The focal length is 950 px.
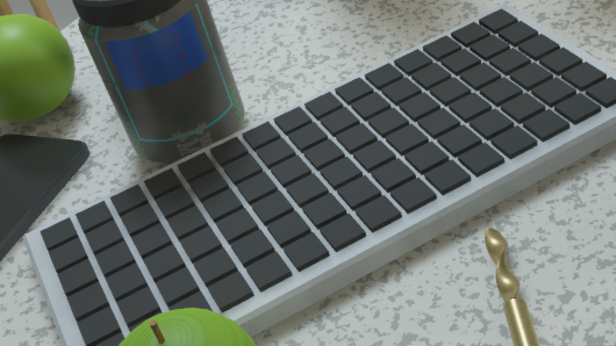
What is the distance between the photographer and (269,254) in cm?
43.7

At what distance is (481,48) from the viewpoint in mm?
519

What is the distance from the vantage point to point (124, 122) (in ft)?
1.71

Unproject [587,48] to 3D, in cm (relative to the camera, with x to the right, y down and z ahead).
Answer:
(15.6, -7.0, 52.4)

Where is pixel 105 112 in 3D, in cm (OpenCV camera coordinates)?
(-12.5, -3.8, 59.3)

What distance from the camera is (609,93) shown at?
0.46 m

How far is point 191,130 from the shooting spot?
51.3 cm

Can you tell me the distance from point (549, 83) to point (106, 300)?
24.1 centimetres

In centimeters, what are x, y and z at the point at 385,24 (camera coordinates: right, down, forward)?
(4.8, -9.3, 59.4)

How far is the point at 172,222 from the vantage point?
46.7 cm

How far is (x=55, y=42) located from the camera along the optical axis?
58.0 centimetres

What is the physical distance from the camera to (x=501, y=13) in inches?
21.29

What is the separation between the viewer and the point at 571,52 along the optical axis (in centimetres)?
49.6
